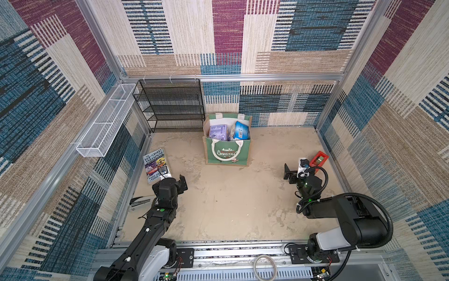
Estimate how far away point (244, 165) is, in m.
1.032
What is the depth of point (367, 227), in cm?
44.7
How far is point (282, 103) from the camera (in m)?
1.133
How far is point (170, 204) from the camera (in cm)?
64.3
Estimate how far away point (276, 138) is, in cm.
120.9
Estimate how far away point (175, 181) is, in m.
0.666
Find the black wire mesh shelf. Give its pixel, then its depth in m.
(168, 105), 1.118 m
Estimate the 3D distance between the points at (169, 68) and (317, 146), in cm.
99.2
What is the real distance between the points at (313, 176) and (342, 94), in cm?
59.1
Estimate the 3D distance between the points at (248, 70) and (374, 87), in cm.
58.1
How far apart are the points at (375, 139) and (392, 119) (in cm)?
11.7
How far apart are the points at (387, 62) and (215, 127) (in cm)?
80.3
